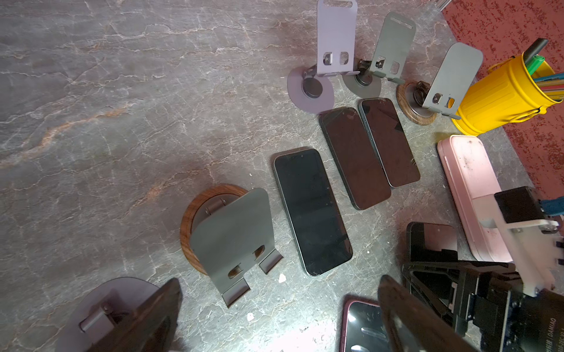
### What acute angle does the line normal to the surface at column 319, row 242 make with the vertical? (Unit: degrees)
About 1°.

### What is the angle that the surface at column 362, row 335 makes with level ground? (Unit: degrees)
About 3°.

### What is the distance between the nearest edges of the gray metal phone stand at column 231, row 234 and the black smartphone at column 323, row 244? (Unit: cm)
About 2.9 cm.

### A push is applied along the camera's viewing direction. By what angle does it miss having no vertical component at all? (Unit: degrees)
About 66°.

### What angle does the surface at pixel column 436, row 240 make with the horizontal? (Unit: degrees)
About 3°.

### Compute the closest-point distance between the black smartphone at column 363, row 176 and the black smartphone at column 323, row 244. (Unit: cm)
About 2.7 cm.

